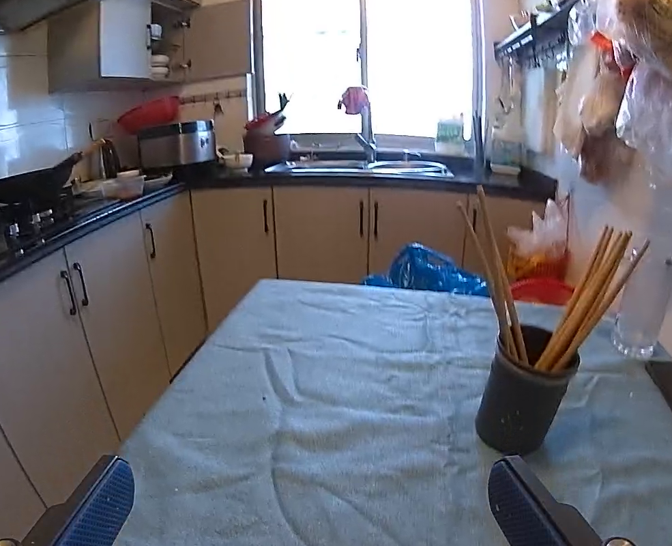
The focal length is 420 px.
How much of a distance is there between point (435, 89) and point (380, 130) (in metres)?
0.360

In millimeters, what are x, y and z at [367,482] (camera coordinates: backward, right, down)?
(-320, 28, 173)

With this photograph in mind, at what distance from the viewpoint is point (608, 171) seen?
3.215 ft

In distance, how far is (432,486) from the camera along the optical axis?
314 mm

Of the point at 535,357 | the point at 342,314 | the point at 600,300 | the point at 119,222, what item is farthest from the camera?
the point at 119,222

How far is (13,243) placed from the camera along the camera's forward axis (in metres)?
0.872

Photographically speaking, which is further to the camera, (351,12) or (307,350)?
(351,12)

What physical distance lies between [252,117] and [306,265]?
0.926 m

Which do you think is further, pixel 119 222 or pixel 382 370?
pixel 119 222

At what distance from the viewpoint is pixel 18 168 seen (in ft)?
4.068

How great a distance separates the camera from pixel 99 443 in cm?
105.8

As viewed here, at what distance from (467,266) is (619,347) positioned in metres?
1.050

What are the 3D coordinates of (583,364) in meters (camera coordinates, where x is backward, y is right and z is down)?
(-0.494, 0.341, 0.111)

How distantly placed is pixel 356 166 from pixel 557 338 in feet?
4.968

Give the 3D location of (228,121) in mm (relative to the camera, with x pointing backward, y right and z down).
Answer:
(-2036, -541, -802)

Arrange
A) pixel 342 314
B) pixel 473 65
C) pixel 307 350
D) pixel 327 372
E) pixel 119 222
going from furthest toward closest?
pixel 473 65, pixel 119 222, pixel 342 314, pixel 307 350, pixel 327 372

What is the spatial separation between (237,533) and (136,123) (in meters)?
1.982

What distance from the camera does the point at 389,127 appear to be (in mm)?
2043

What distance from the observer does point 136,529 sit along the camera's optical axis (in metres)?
0.252

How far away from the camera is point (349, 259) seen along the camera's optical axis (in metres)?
1.636

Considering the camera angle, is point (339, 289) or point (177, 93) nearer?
point (339, 289)

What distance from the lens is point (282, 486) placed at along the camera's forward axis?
1.021 ft

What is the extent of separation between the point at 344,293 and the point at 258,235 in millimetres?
1041
